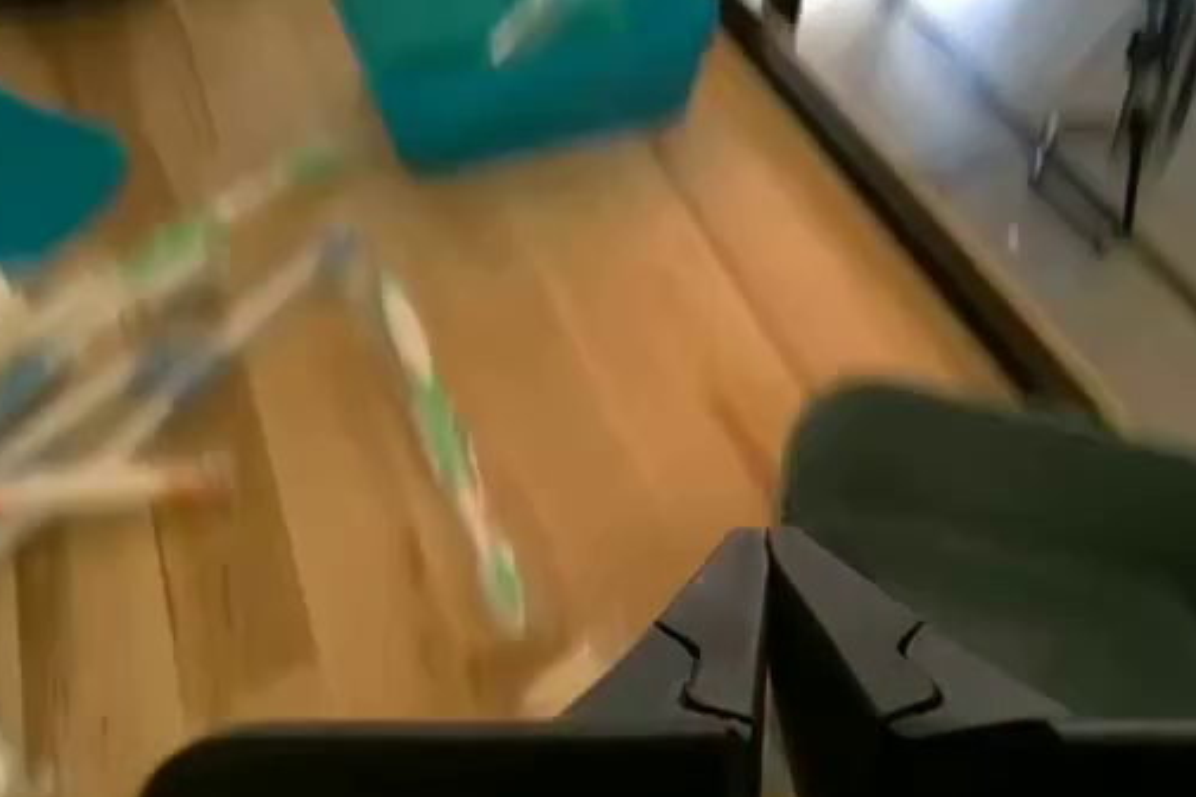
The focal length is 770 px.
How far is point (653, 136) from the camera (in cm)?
44.4
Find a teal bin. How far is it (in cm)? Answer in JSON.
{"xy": [603, 79], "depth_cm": 39.7}
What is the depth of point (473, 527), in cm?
30.3
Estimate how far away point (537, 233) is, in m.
0.393
